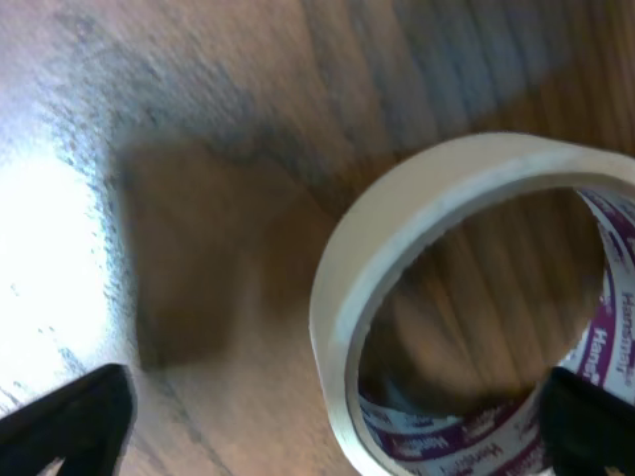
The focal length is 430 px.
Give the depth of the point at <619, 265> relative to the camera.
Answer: 10.9 cm.
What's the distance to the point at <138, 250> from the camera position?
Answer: 9.6 cm.
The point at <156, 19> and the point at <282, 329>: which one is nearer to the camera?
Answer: The point at <156, 19>.
